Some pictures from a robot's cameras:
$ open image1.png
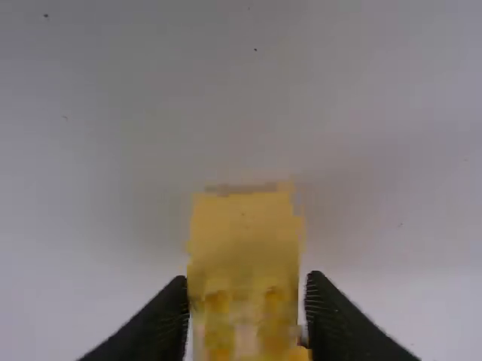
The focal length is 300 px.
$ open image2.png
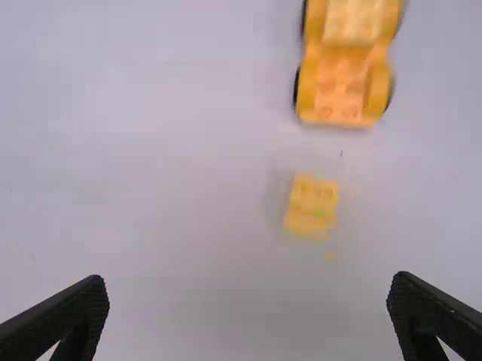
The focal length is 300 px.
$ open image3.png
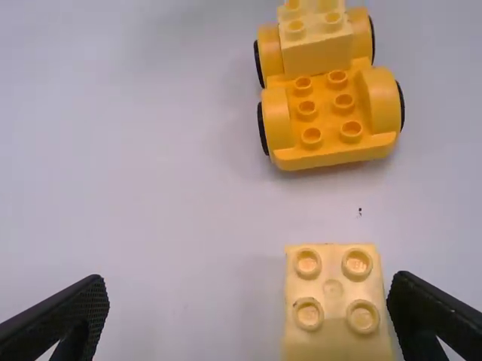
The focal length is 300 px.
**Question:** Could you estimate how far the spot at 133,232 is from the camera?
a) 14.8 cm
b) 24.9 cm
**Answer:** a

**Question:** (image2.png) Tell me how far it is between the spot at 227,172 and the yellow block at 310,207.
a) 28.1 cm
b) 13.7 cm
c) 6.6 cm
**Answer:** c

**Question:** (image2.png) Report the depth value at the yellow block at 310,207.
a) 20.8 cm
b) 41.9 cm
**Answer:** a

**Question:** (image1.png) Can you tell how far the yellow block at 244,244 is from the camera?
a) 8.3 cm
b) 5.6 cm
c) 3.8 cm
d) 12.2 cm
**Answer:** a

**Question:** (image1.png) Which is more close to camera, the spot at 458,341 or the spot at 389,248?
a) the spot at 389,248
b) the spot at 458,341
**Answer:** a

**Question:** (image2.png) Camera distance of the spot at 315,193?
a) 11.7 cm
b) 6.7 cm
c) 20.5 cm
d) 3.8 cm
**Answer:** c

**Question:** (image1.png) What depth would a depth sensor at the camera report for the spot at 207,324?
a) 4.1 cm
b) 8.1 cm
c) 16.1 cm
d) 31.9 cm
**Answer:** b

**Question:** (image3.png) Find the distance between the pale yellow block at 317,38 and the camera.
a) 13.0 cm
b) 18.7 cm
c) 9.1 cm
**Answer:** a

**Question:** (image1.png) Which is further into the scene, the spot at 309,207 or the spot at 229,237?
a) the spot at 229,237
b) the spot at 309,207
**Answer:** b

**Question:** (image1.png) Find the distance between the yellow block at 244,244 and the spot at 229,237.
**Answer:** 0.5 cm

